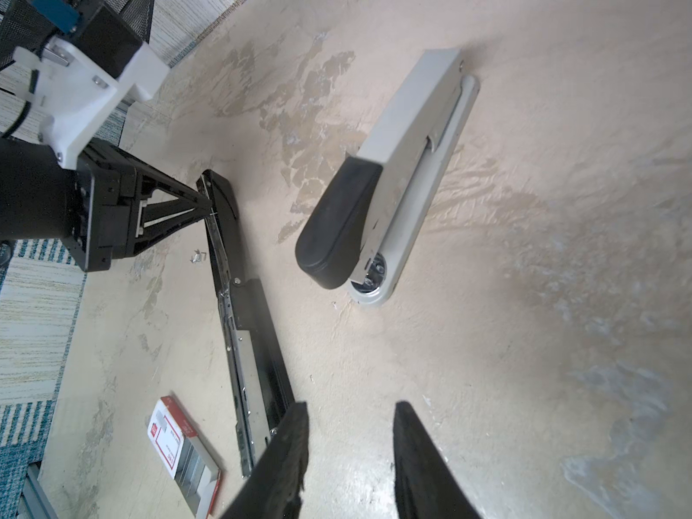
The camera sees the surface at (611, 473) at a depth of 12.0 centimetres.
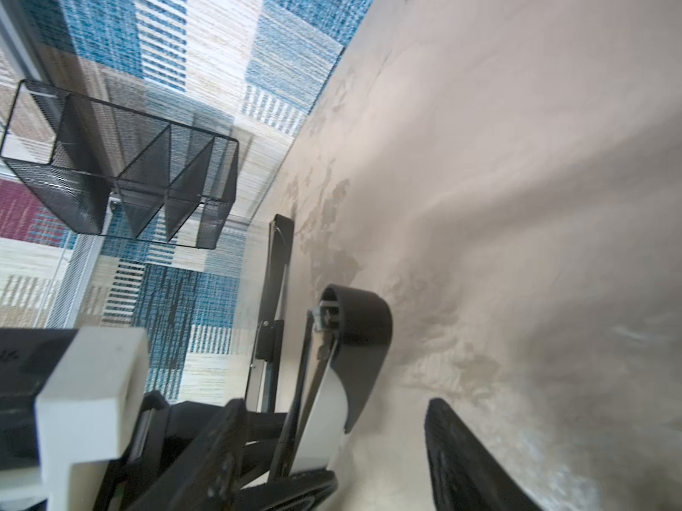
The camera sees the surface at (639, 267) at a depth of 8.6 centimetres.
